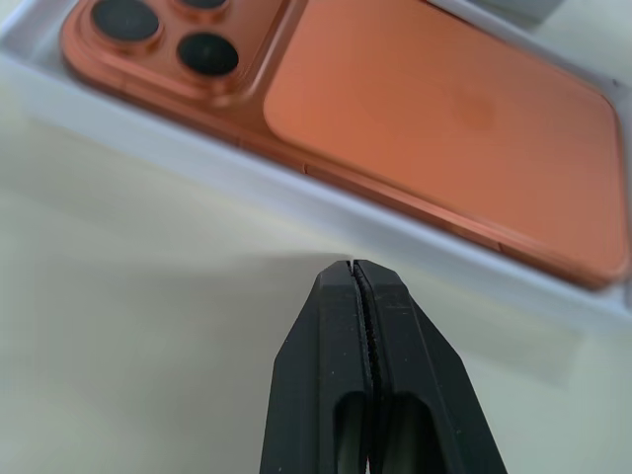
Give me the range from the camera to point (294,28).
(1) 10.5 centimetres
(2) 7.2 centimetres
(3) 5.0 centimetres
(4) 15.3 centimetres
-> 1
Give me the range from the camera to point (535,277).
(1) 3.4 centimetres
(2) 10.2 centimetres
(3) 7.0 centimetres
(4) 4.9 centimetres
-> 2
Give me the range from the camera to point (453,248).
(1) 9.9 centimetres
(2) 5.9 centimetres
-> 1
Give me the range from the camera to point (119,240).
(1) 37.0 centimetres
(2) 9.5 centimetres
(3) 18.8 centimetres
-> 2
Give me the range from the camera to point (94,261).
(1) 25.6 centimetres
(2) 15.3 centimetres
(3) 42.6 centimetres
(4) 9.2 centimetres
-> 4
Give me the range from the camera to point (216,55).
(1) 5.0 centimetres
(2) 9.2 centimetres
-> 2
